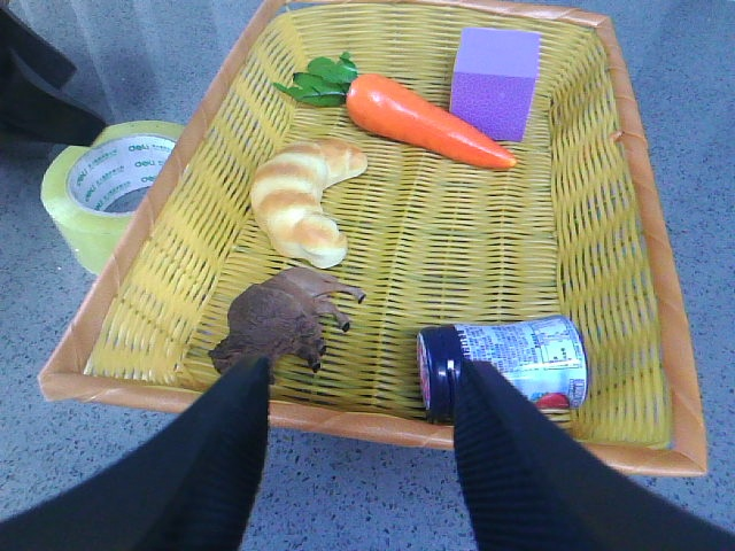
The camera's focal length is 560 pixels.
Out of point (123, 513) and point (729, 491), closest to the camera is point (123, 513).
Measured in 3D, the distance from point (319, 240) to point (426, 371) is 11.6 centimetres.
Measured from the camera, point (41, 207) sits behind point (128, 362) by 13.6 centimetres.
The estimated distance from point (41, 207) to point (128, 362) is 20.2 centimetres.
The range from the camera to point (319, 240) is 35.8 centimetres.
